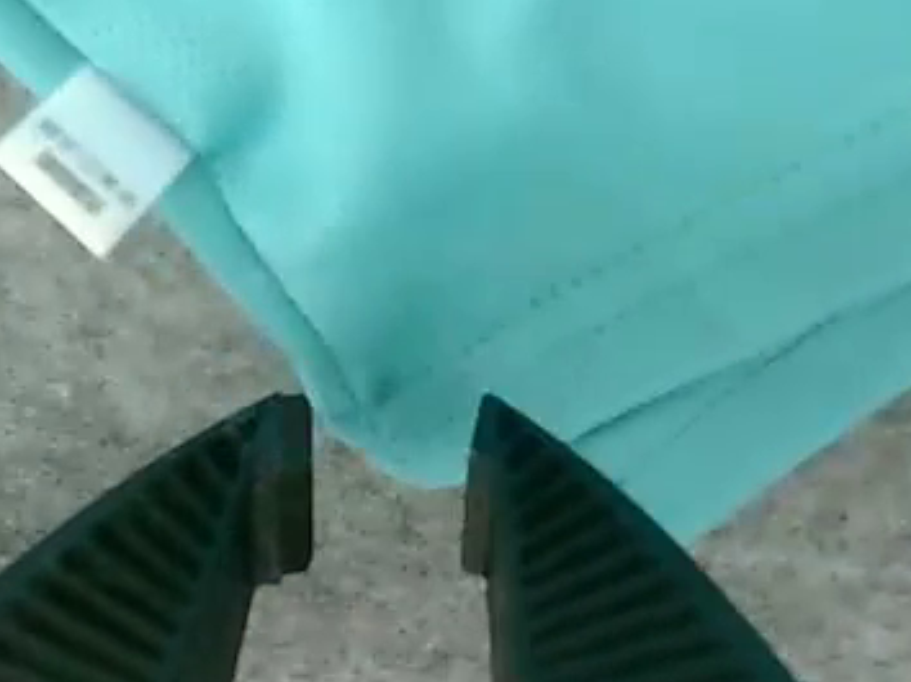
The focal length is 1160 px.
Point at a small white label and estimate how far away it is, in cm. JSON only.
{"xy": [88, 163], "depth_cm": 13.4}
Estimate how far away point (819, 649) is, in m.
0.16
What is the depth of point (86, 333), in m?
0.15
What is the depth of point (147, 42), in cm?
12.6
